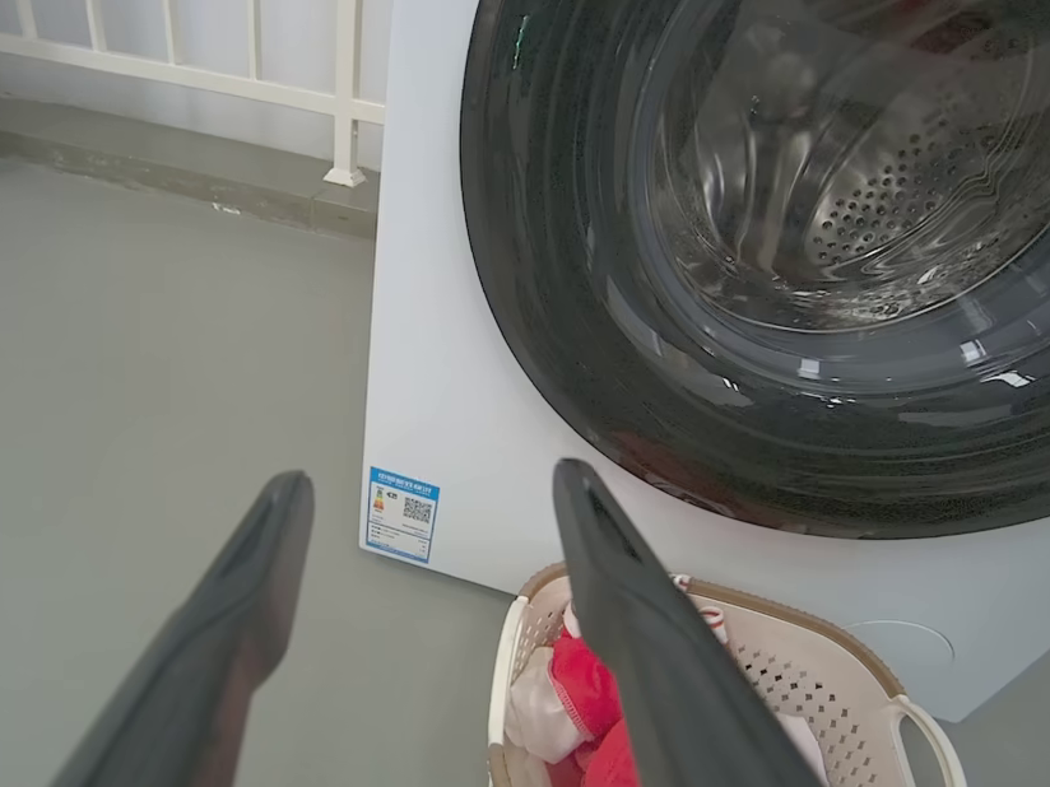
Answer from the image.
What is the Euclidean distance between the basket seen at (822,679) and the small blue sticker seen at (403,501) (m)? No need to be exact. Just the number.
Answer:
0.33
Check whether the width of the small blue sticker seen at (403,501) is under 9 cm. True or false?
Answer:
true
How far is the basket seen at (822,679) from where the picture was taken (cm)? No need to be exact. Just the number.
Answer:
44
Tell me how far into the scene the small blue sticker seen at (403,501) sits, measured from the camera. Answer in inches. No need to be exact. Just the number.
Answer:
20
